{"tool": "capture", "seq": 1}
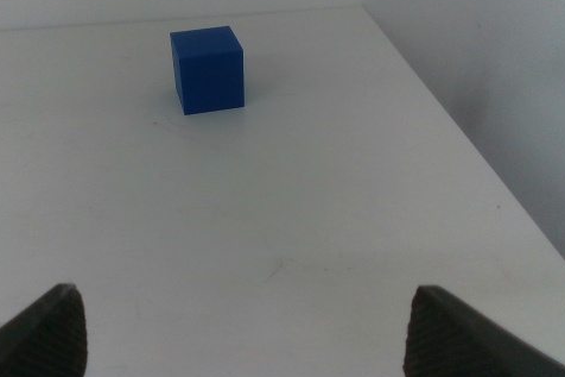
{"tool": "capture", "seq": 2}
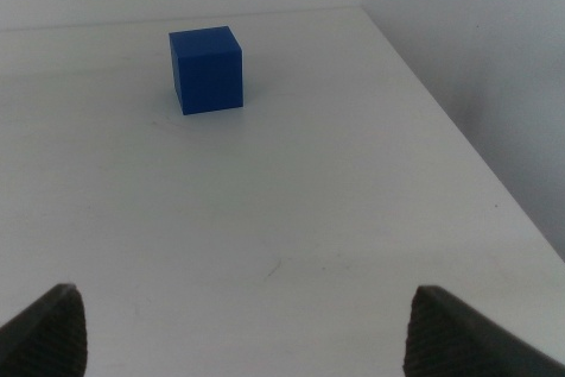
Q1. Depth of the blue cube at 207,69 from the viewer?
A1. 0.425 m

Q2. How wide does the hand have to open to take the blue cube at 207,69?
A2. 0.054 m

